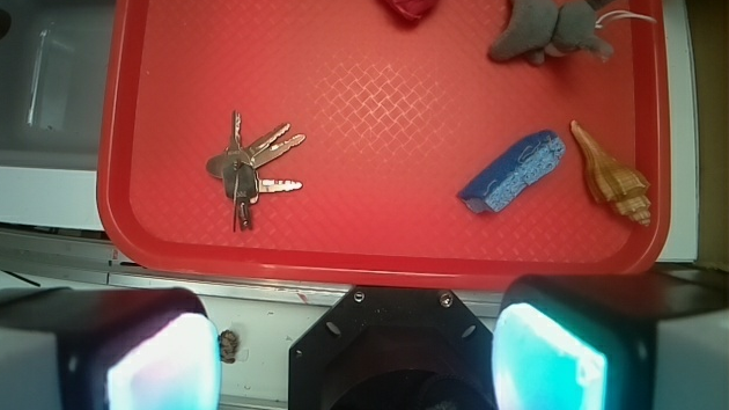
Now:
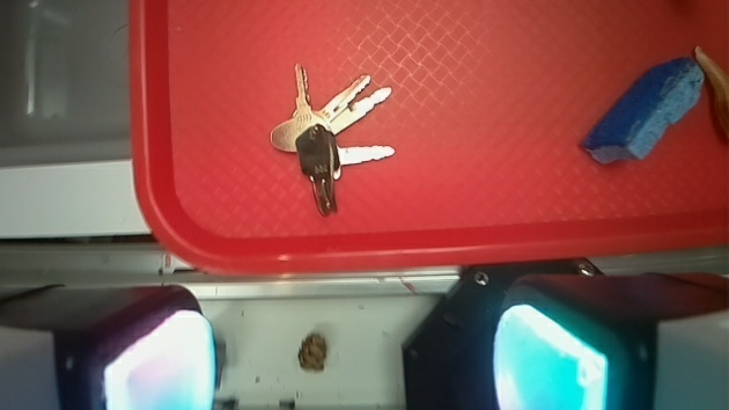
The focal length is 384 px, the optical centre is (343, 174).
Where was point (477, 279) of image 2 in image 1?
[356, 297]
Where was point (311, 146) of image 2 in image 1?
[234, 175]
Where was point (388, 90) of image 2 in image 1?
[302, 137]
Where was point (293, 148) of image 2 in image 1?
[221, 176]
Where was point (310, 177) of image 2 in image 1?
[233, 200]
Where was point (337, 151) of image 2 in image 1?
[255, 181]
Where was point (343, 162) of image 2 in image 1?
[260, 190]
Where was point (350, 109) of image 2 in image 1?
[270, 149]
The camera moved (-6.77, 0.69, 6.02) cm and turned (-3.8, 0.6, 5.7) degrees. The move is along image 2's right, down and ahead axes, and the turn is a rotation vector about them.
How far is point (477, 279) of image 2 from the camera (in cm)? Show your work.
Same point in image 1: (356, 297)
Lens distortion: small
With the camera's turn undone = (356, 297) rotated by (3.8, -0.6, -5.7) degrees = (362, 268)
Parallax in x = 362 - 477 = -115 px
Pixels from centre = 362 - 343 = 19 px
Depth = (focal length * move right - pixels from centre * move ahead) / parallax = (384 * (-6.77) - 19 * 6.02) / (-115) = (-2599.68 - 114.38) / (-115) = -2714.06 / (-115) = 23.6 cm
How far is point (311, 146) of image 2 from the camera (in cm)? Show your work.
Same point in image 1: (234, 175)
Lens distortion: small
With the camera's turn undone = (234, 175) rotated by (3.8, -0.6, -5.7) degrees = (229, 161)
Parallax in x = 229 - 311 = -82 px
Pixels from centre = 229 - 343 = -114 px
Depth = (focal length * move right - pixels from centre * move ahead) / parallax = (384 * (-6.77) - (-114) * 6.02) / (-82) = (-2599.68 - (-686.28)) / (-82) = -1913.4 / (-82) = 23.3 cm
